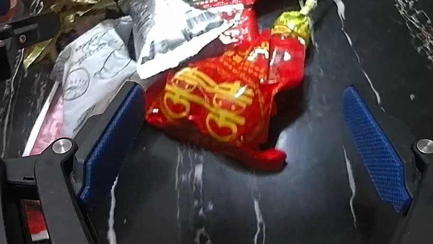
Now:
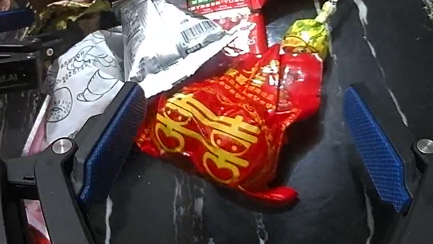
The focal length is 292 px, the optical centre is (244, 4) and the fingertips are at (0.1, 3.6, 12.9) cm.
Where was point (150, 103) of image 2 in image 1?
[159, 78]
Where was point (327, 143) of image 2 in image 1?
[312, 115]
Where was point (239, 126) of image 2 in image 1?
[237, 91]
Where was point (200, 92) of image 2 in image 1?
[203, 67]
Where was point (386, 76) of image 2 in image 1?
[361, 61]
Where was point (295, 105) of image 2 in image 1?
[283, 76]
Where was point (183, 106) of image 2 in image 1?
[189, 76]
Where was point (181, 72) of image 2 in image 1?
[186, 53]
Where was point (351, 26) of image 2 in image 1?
[331, 20]
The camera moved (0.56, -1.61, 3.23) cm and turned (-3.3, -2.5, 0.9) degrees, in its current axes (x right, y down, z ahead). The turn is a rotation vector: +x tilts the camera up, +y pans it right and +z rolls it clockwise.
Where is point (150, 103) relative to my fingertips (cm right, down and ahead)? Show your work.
Same point in image 1: (159, 78)
Lens distortion: too large to triangulate
Estimated depth ~ 14.3 cm
Right of the camera ~ -5.0 cm
Down from the camera ~ 5.3 cm
From the fingertips = (right, down, depth) - fingertips = (-5.0, 5.3, 14.3) - (0.1, 3.6, 12.9) = (-5.1, 1.7, 1.4) cm
Between the fingers? no
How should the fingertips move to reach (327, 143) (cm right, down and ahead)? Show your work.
Same point in image 1: (312, 115)
Lens distortion: too large to triangulate
Estimated depth ~ 14.2 cm
Right of the camera ~ 4.5 cm
Down from the camera ~ 7.6 cm
From the fingertips = (right, down, depth) - fingertips = (4.5, 7.6, 14.2) - (0.1, 3.6, 12.9) = (4.4, 4.0, 1.3) cm
Between the fingers? no
